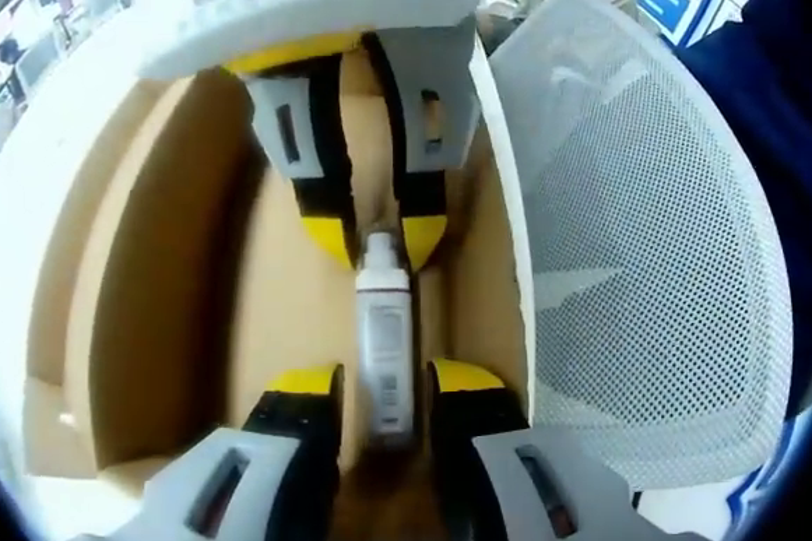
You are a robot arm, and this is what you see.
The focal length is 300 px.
Looking at the picture, what's the actual width of the white bottle at <383, 283> in cm? Answer: 2.5 cm
